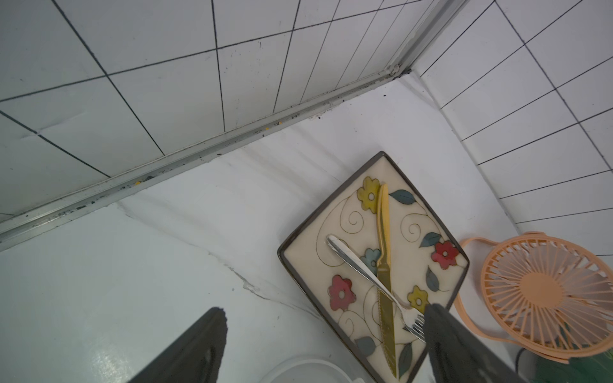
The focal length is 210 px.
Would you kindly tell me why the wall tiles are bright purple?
They're actually white or pale grey.

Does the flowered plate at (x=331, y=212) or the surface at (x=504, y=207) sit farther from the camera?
the surface at (x=504, y=207)

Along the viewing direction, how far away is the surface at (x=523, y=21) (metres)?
0.320m

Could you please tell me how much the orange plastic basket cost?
I'm sorry, but the photo doesn't show what the basket cost.

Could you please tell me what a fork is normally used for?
Picking up and eating food.

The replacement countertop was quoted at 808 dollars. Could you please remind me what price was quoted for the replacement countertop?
The replacement countertop was quoted at 808 dollars.

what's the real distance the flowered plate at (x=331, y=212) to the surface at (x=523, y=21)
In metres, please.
0.396m

